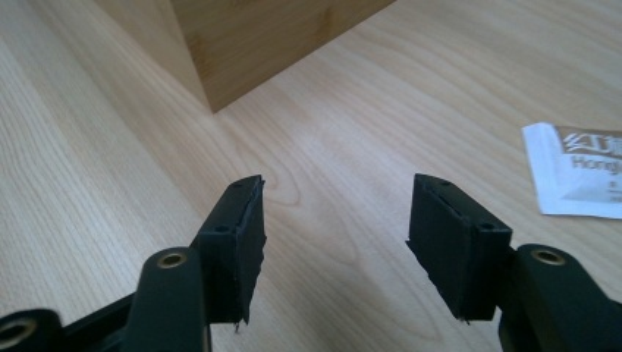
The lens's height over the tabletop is 5.1 inches.
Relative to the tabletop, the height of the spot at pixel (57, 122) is 0.0 inches.
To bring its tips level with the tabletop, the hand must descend 1.2 inches.
